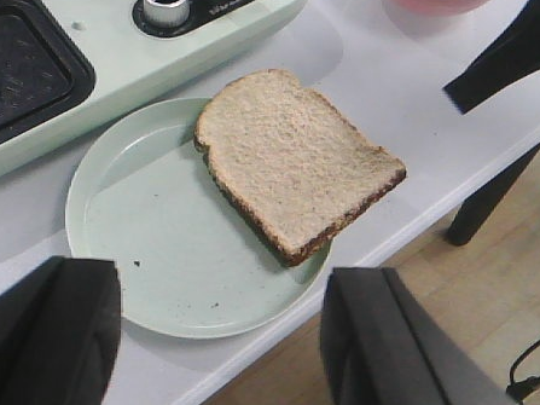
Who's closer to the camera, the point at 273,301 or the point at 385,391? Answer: point at 385,391
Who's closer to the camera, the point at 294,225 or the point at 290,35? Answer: point at 294,225
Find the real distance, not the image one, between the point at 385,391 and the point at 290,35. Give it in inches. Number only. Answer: 18.5
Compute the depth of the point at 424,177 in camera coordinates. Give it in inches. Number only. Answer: 18.3
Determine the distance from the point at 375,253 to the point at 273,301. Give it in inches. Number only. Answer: 3.4
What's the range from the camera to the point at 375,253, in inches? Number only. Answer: 17.1
